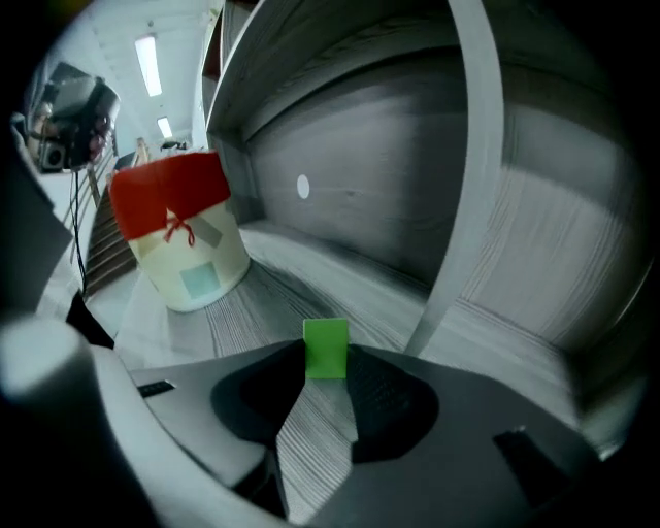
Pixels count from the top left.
### In this picture, how far from the camera is the point at [422, 231]? Tell me briefly.
About 16.8 centimeters.

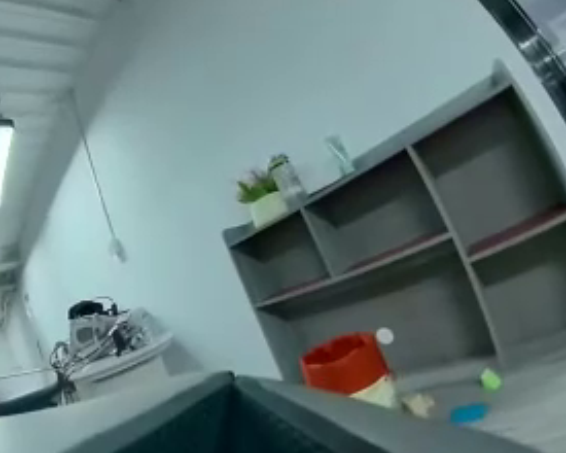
### In this picture, how far from the camera is the container near [346, 363]? Tell me briefly.
About 60.5 centimeters.

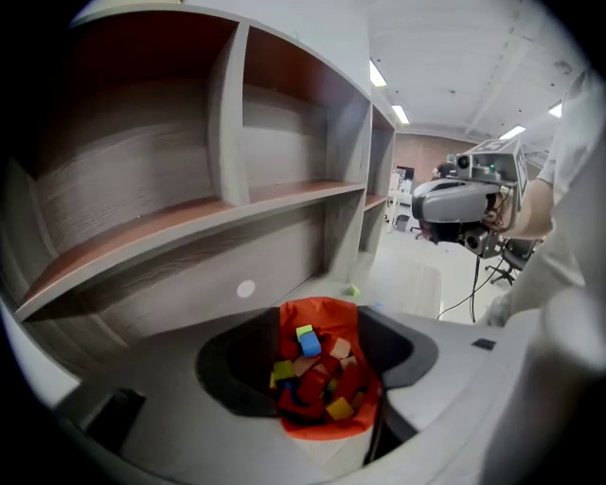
### In this picture, how far from the camera is the blue block near [309, 344]? Tell me briefly.
About 20.4 centimeters.

